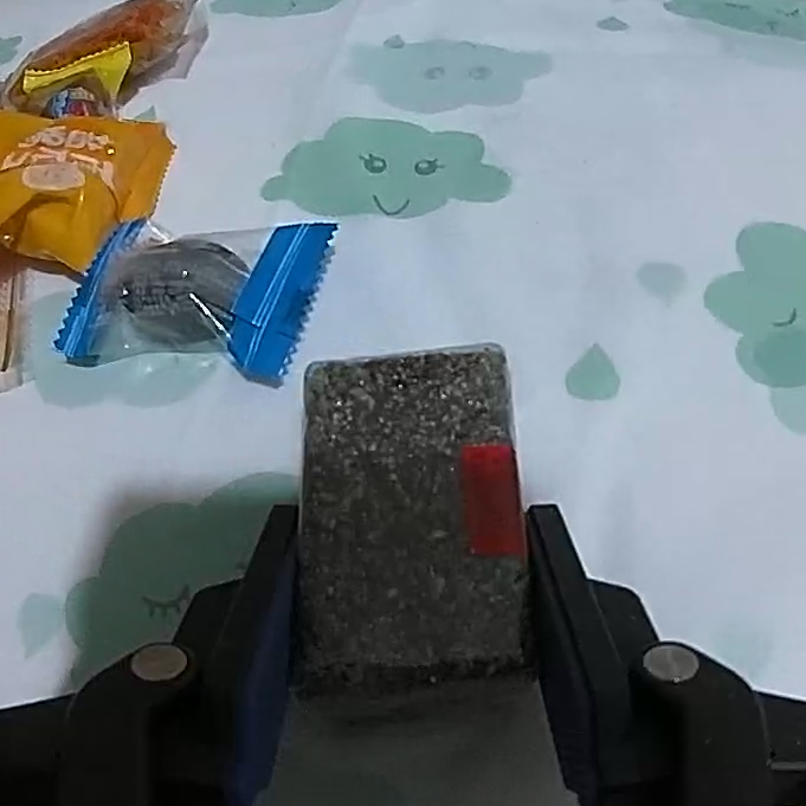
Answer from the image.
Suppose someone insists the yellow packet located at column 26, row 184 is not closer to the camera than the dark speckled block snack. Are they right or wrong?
Right
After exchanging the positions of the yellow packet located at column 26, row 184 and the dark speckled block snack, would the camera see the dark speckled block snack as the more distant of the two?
Yes
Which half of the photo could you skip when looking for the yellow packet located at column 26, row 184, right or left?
Right
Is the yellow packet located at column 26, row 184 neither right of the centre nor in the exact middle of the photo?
Yes
